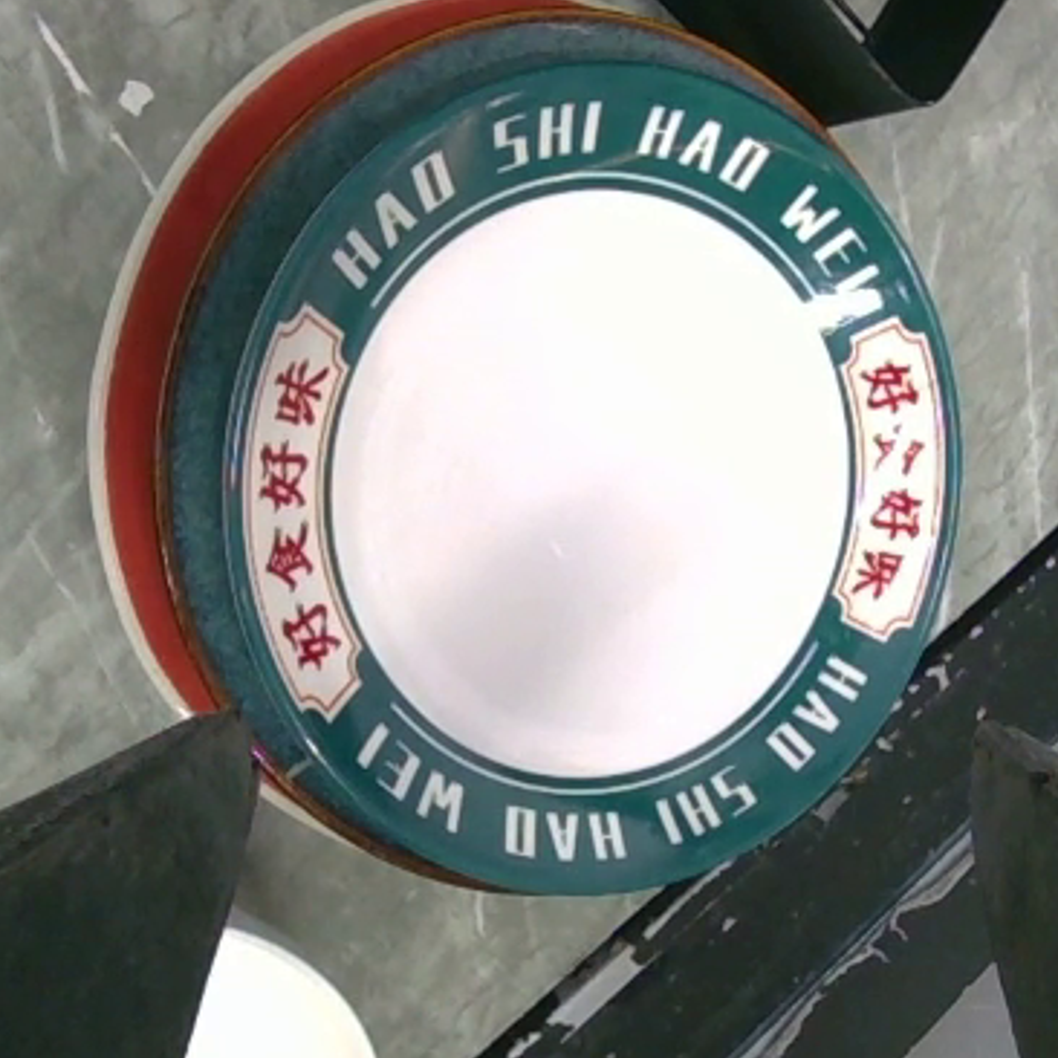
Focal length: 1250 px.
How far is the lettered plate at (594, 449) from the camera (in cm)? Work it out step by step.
True span ≈ 19.7 cm
Edge pixels: (594, 65), (594, 891)
Apparent span = 891 - 65 = 826 px
Depth = focal length × true span / apparent span = 1250 × 19.7 / 826 = 29.8 cm
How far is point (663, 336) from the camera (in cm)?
31.8
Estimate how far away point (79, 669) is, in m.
0.286
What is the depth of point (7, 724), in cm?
28.0
